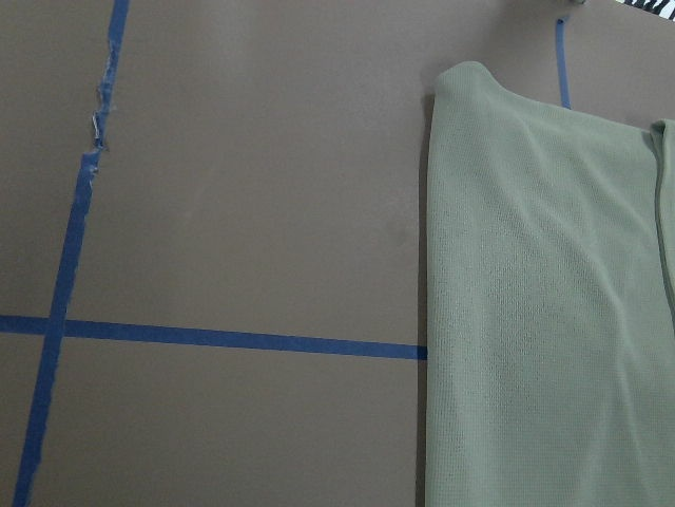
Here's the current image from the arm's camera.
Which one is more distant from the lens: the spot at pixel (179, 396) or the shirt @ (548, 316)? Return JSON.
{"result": "shirt @ (548, 316)"}
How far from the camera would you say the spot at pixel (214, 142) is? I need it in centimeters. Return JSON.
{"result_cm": 35.0}
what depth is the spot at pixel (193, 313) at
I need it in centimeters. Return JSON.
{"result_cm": 31.4}
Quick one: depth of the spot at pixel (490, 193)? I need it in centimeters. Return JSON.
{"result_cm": 41.3}
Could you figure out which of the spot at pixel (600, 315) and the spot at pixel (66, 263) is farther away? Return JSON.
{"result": "spot at pixel (600, 315)"}
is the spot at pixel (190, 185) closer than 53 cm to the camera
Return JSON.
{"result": true}
